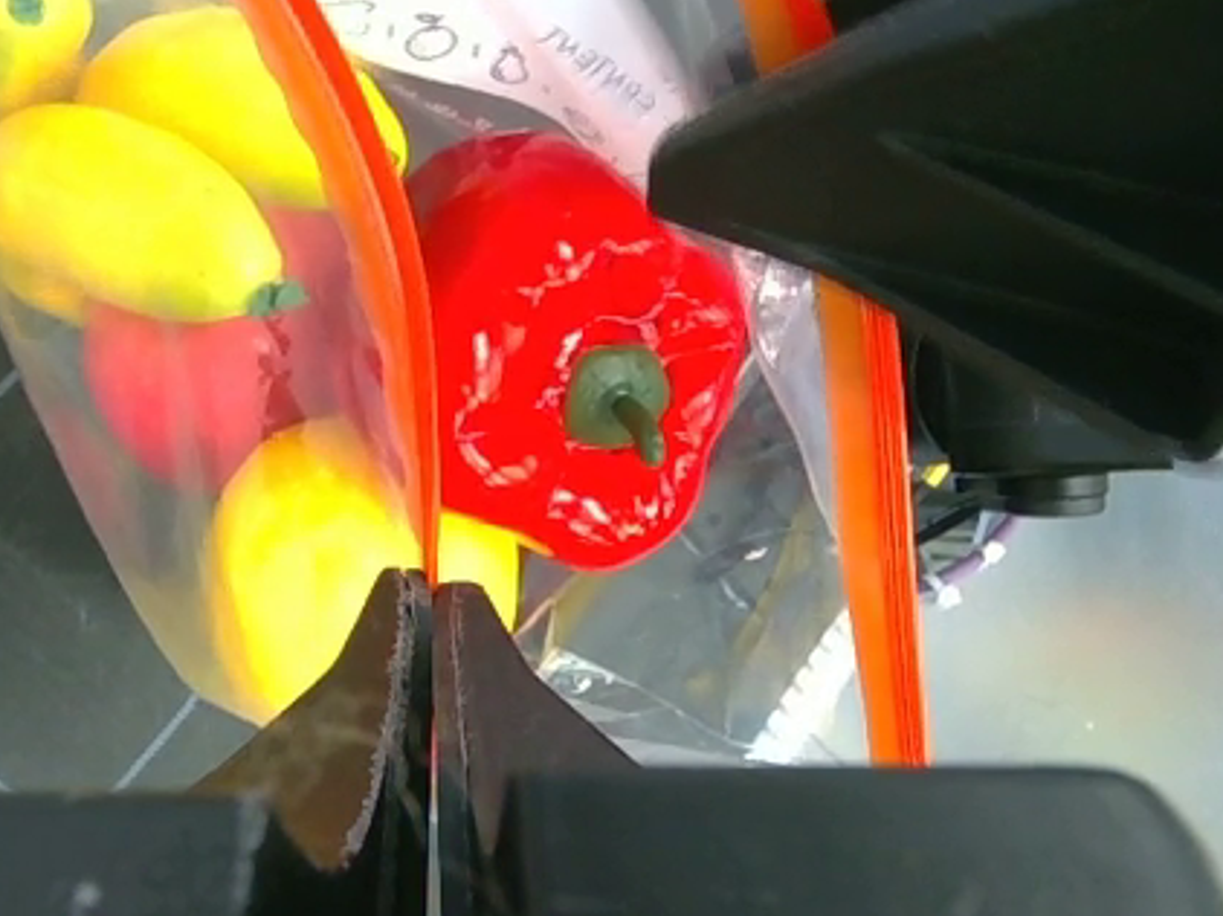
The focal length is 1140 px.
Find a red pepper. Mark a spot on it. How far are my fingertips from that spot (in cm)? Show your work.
Where the fingertips would meet: pixel (432, 601), depth ≈ 14.9 cm
Red pepper: pixel (586, 326), depth ≈ 19.1 cm
Ahead = object depth - fingertip depth = 19.1 - 14.9 = 4.2 cm
Right of the fingertips ≈ 2.5 cm
Down from the fingertips ≈ -4.1 cm
Straight-line distance = √(ahead² + right² + down²) = √(4.2² + 2.5² + (-4.1)²) = 6.4 cm
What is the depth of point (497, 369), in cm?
18.7
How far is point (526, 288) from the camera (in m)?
0.187
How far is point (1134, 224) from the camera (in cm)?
12.6
